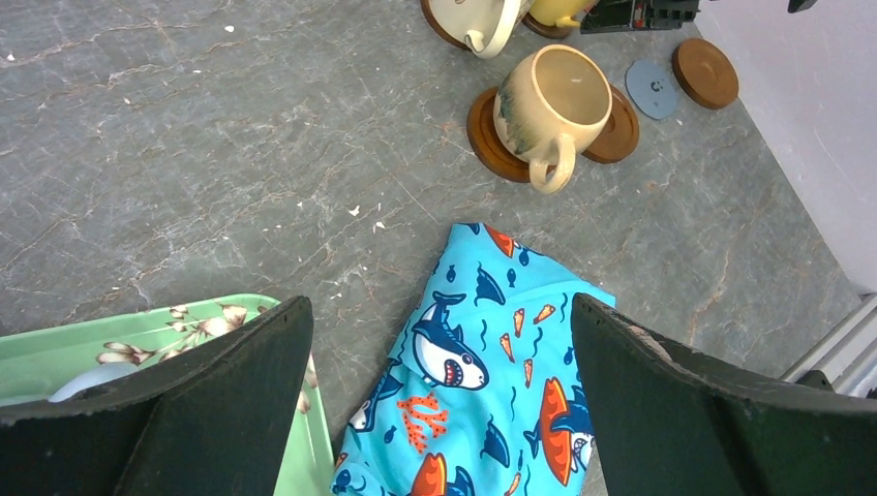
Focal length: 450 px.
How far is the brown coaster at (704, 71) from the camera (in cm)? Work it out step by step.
True size ≈ 10.7 cm
Opposite edges: (678, 47), (733, 101)
Size in the image = √((733 - 678)² + (101 - 47)²) = 77 px
Depth = focal length · true size / size in the image = 450 · 10.7 / 77 = 62.5 cm
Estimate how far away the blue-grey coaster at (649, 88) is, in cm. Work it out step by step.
True size ≈ 8.3 cm
Opposite edges: (637, 61), (664, 117)
Size in the image = √((664 - 637)² + (117 - 61)²) = 62 px
Depth = focal length · true size / size in the image = 450 · 8.3 / 62 = 60.2 cm
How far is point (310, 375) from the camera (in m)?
0.325
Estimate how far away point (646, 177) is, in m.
0.530
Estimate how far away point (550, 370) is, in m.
0.372
